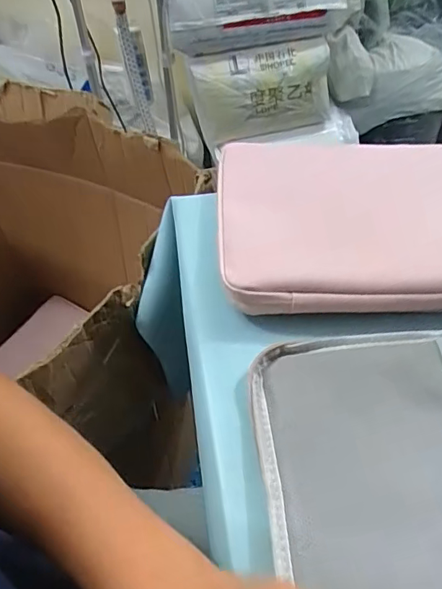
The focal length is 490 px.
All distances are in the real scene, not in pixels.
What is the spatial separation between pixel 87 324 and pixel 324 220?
0.246 meters

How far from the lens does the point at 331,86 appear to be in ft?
3.668

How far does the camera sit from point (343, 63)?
117.9 centimetres

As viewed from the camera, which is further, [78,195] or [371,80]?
[371,80]

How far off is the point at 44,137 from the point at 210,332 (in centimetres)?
55.5

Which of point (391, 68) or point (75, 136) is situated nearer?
point (75, 136)

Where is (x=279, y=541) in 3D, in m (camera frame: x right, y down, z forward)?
(0.035, 0.146, 0.293)

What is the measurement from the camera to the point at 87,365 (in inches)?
19.55

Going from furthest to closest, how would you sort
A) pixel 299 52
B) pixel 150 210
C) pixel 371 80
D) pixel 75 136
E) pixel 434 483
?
1. pixel 371 80
2. pixel 299 52
3. pixel 150 210
4. pixel 75 136
5. pixel 434 483

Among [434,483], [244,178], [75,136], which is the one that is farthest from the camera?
[75,136]

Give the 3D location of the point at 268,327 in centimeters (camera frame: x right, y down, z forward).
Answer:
(3.9, 2.7, 39.9)

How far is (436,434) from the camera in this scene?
33.2 cm

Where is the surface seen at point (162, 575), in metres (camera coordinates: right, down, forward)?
(-0.028, 0.137, 0.246)

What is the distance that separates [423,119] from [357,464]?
1316 mm

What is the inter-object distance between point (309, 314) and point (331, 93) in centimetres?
91.5

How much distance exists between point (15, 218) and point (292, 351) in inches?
31.61

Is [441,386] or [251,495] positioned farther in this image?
[441,386]

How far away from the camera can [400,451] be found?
327 millimetres

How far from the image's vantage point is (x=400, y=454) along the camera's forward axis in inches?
12.82

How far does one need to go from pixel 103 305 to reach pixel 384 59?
1.059m

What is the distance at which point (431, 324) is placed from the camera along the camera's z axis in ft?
1.287

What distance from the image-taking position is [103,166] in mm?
822

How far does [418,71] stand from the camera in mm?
1229
